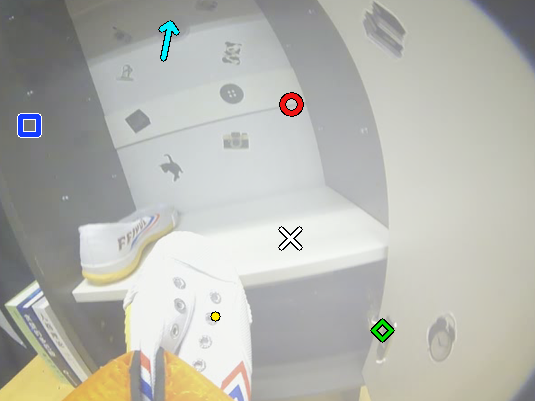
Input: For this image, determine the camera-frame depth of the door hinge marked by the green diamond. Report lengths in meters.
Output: 0.263
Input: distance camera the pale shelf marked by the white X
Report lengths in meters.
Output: 0.317
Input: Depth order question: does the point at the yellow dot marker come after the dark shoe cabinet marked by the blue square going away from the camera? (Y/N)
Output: N
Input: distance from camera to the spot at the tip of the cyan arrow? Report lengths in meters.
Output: 0.429
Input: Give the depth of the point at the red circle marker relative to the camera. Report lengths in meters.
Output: 0.478
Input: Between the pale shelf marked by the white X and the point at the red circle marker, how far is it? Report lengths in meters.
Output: 0.279
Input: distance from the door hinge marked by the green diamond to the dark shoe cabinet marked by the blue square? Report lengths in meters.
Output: 0.453
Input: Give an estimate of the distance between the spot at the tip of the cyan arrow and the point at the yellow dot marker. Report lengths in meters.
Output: 0.538
